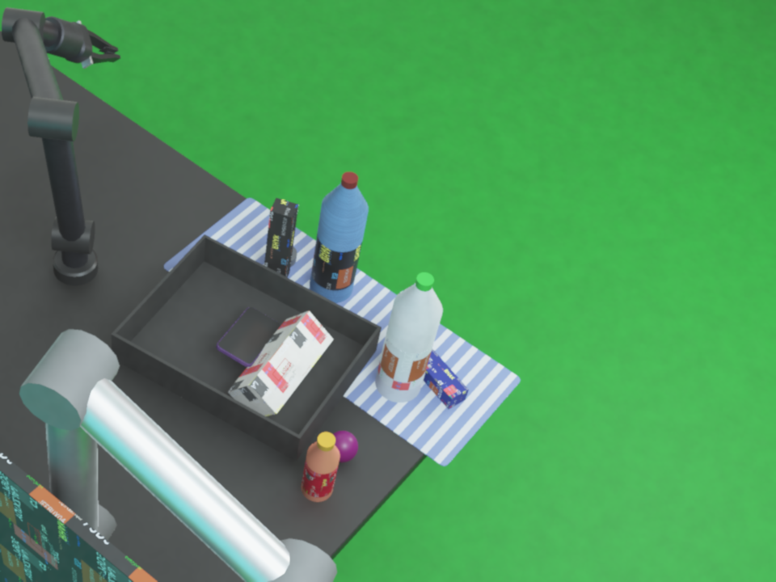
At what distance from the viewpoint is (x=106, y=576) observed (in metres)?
1.685

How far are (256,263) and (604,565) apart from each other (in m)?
1.221

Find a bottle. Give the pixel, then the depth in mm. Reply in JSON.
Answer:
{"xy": [320, 468], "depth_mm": 2097}

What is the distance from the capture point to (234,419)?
7.326ft

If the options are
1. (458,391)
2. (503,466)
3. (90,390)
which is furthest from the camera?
(503,466)

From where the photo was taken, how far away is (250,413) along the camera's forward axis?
2.194 meters

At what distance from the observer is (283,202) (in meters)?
2.345

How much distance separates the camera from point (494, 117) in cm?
399.4

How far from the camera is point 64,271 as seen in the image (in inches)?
93.69

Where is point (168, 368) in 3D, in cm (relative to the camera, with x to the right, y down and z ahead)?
(-39.4, 13.8, 223.0)

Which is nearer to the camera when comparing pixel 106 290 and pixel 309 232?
pixel 106 290

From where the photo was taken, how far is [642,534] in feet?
10.118

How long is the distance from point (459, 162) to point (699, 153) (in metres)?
0.814

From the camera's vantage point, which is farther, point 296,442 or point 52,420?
point 296,442

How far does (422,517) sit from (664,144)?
5.428 ft

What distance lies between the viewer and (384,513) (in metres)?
3.016

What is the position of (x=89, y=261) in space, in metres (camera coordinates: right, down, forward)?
(-0.578, -0.057, 2.404)

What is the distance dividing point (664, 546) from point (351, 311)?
119.1 cm
